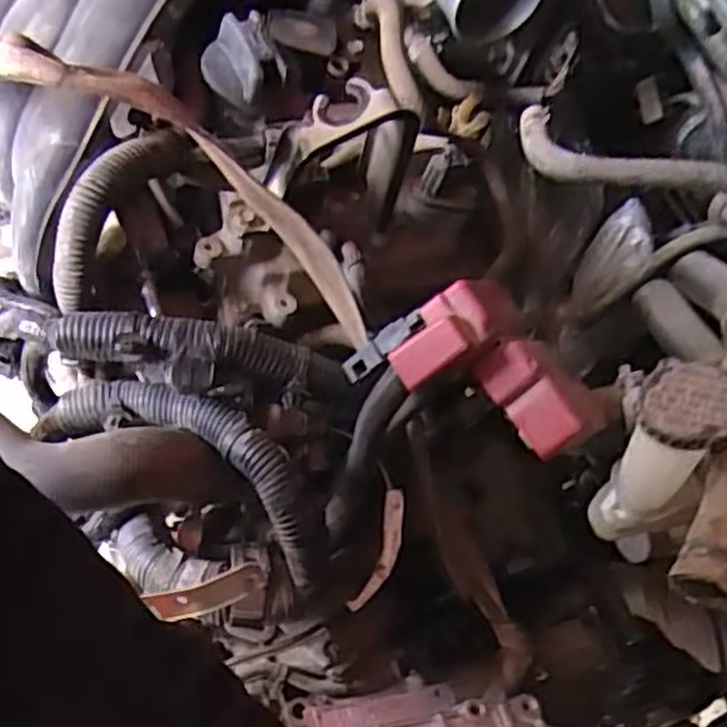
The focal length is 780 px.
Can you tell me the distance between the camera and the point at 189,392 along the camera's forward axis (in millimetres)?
452

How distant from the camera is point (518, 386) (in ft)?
1.36

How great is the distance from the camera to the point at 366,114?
43.8 centimetres

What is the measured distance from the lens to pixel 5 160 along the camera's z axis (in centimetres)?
51.2

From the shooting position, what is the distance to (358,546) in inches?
19.60

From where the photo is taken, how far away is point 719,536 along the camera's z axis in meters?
0.33

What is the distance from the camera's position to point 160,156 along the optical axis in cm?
46.2

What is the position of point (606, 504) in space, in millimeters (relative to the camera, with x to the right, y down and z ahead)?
(126, 80, 453)

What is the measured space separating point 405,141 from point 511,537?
12.92 inches

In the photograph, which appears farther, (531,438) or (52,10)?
(52,10)

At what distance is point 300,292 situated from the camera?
51.5 centimetres

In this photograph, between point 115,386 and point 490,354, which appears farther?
point 115,386

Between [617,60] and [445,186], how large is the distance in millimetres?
325

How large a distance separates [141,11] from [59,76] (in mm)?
129

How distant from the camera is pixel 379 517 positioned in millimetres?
510

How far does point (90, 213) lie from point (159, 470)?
0.492 feet

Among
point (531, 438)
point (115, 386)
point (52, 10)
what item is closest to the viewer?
point (531, 438)

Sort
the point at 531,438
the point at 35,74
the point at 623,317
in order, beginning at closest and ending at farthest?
the point at 35,74
the point at 531,438
the point at 623,317

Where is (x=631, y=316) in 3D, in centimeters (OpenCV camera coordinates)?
(16.9, -2.4, 58.0)

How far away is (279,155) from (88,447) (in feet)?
0.66

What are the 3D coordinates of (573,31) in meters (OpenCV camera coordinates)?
(0.128, -0.210, 0.604)

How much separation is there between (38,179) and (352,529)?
0.29 m

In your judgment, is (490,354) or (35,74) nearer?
(35,74)
